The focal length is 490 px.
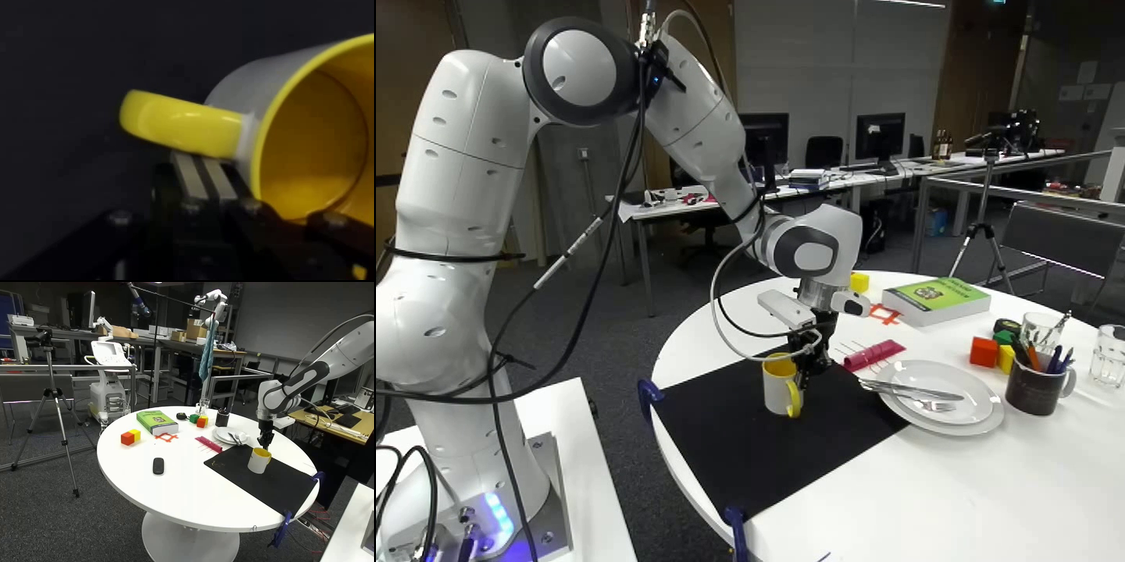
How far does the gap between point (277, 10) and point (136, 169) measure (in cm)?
10.1

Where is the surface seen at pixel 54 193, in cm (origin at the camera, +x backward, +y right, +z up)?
(-23.6, -6.5, -2.7)

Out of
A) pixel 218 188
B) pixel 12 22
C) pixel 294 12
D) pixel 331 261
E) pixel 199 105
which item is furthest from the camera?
pixel 294 12

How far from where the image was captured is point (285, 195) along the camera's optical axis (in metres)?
0.251

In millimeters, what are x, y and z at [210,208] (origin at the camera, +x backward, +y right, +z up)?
(-125, 5, -17)

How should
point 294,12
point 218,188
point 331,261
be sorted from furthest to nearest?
point 294,12 > point 218,188 > point 331,261

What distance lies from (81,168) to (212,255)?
0.147 m

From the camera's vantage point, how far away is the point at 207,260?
0.099 m

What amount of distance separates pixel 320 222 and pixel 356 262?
0.013m

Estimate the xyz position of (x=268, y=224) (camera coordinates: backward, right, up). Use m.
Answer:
(-0.122, 0.019, -0.020)

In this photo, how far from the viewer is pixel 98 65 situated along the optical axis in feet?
0.758

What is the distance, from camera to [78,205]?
23.9 centimetres

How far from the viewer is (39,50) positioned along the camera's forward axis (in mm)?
225

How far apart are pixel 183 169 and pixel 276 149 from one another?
0.106 metres

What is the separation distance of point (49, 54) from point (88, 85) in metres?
0.024

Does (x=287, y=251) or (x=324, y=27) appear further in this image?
(x=324, y=27)

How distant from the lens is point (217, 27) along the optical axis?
23.8 centimetres

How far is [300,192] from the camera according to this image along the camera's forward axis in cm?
25.2

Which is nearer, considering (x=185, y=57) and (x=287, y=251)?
(x=287, y=251)

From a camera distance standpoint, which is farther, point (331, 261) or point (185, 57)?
point (185, 57)

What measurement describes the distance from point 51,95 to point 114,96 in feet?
0.100

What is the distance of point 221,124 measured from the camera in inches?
6.31

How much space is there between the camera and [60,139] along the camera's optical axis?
0.764 feet
